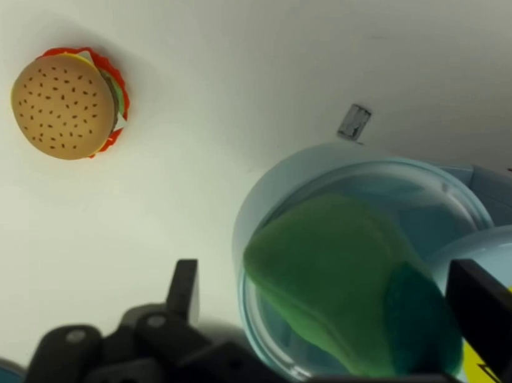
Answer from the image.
the toy hamburger located at (69, 90) breadth: 3.2 in
camera depth of the toy hamburger located at (69, 90): 11.4 in
